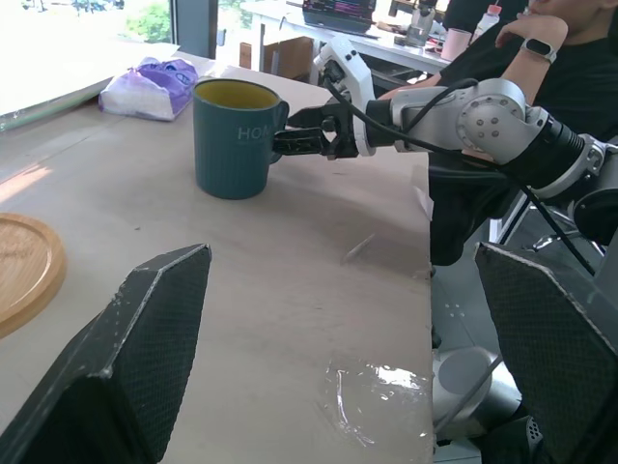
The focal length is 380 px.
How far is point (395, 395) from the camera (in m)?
0.24
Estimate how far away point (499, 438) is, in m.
0.34
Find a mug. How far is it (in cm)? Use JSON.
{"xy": [238, 115], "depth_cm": 33.0}
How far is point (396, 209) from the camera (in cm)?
41.5
